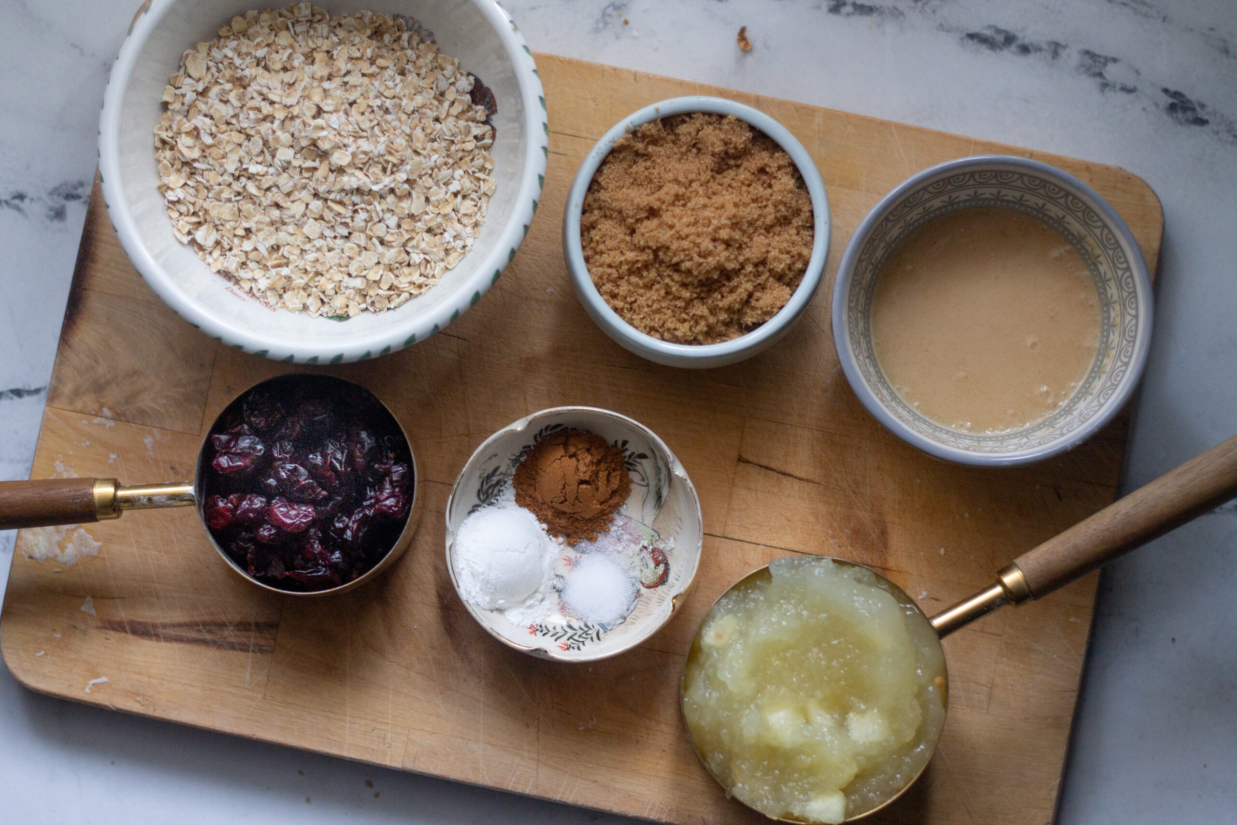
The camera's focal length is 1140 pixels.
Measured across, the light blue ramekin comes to 93 mm.
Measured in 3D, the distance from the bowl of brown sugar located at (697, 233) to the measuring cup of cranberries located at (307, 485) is 159 mm.
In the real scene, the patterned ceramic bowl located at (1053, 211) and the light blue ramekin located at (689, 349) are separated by 142 mm, point to point.
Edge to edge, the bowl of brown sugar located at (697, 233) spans 93 mm.
